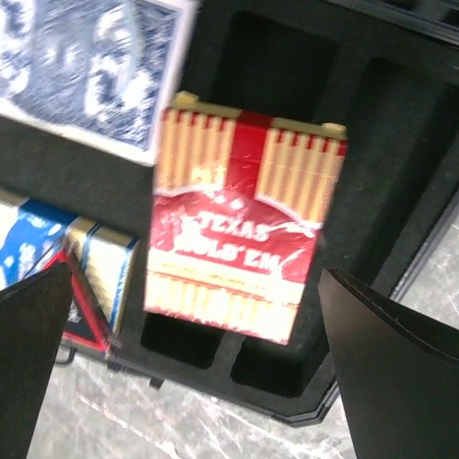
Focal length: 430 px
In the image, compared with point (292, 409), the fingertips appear higher.
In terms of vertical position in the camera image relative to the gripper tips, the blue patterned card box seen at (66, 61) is further up.
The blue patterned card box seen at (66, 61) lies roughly 9 centimeters from the fingertips.
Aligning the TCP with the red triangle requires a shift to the left.
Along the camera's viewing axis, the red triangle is 21 centimeters out.
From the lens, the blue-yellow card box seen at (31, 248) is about 21 centimeters away.
